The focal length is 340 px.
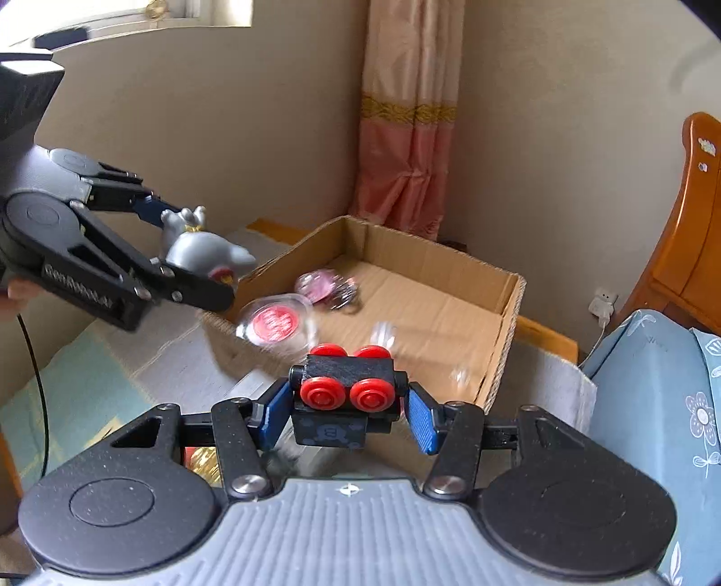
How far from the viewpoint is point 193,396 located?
303mm

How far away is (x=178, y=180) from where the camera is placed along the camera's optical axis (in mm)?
464

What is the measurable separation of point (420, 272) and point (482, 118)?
0.75 meters

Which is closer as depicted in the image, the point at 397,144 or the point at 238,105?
the point at 238,105

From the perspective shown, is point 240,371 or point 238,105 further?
point 238,105

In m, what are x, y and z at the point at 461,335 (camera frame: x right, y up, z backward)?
(0.129, -0.030, -0.374)

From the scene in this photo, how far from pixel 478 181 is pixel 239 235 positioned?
0.81m

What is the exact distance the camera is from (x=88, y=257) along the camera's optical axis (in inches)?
4.17

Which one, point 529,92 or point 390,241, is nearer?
point 390,241

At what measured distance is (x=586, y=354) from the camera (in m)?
1.05

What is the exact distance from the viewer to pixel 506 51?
0.69 meters

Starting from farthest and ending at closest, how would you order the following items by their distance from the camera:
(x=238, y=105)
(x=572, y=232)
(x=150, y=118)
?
(x=572, y=232) > (x=238, y=105) > (x=150, y=118)

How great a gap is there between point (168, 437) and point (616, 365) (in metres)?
1.00

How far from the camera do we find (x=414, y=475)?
0.828 feet

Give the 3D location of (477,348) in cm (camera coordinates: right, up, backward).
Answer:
(14.3, -4.3, -35.8)

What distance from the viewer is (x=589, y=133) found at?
27.22 inches

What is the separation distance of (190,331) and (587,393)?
0.50m

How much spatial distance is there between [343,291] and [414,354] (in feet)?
0.37

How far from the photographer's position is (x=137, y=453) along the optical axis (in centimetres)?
5.9

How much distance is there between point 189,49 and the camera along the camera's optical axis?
1.140ft

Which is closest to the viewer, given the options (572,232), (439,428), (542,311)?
(439,428)

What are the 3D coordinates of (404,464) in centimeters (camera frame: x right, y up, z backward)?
(4.4, -12.5, -25.0)

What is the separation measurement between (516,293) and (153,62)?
22.66 inches
